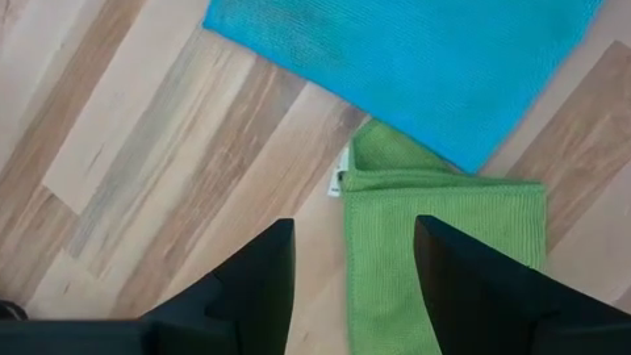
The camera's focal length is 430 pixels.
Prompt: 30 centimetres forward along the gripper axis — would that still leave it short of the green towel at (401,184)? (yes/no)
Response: no

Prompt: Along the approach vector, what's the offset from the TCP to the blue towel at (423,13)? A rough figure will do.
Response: 17 centimetres

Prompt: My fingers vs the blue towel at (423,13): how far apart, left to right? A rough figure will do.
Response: 5 centimetres right

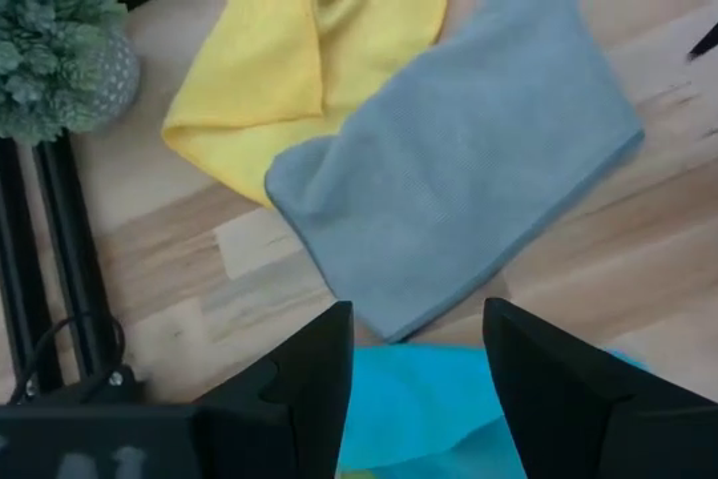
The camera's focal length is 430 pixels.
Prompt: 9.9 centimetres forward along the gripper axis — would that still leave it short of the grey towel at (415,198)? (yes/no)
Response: yes

